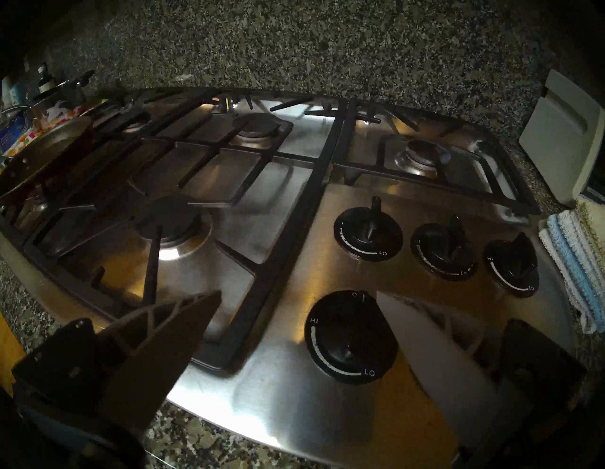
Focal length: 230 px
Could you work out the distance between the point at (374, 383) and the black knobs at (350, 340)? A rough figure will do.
approximately 3 cm
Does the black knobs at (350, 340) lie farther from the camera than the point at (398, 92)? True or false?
false
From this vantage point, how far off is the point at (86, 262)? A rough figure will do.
approximately 19 cm
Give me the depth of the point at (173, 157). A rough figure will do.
approximately 30 cm
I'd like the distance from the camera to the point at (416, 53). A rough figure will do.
approximately 37 cm
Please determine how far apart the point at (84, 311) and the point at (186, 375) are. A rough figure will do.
approximately 11 cm
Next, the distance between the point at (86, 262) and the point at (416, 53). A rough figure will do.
approximately 59 cm
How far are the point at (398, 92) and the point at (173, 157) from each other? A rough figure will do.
approximately 44 cm
